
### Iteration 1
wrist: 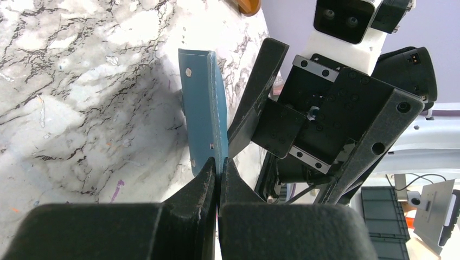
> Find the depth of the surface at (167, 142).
around 0.236 metres
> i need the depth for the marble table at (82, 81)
around 0.167 metres

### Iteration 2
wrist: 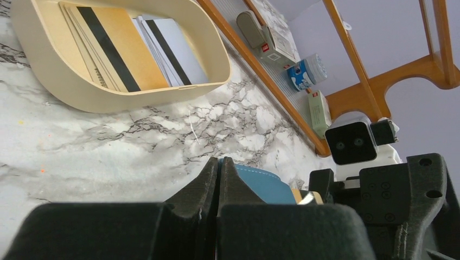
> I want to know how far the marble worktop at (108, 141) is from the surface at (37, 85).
around 0.057 metres

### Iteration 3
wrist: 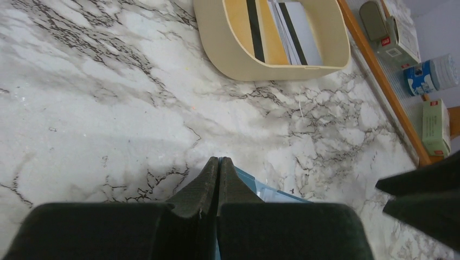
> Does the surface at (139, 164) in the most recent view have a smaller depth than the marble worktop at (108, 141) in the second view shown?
yes
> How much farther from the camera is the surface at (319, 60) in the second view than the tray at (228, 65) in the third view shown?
0.337 metres

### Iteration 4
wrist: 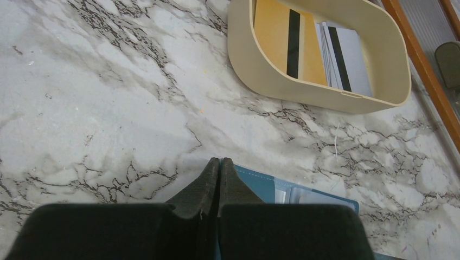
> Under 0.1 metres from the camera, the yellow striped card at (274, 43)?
no
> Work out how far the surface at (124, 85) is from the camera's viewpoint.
around 0.150 metres
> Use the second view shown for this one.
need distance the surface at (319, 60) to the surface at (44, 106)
around 0.515 metres
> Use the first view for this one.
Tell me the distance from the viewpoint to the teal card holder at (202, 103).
around 0.142 metres
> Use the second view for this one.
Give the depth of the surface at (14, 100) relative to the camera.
around 0.141 metres
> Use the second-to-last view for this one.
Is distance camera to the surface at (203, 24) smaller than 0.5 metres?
yes
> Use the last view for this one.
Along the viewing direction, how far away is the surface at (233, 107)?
around 0.184 metres
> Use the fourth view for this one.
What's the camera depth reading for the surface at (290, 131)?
around 0.207 metres
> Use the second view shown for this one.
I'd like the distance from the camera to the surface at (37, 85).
around 0.153 metres
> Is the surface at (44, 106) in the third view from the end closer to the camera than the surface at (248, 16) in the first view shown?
yes
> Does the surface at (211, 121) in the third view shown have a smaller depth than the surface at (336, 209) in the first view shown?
no
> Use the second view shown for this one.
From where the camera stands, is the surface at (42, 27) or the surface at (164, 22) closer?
the surface at (42, 27)
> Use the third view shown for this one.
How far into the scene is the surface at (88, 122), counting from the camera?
around 0.139 metres
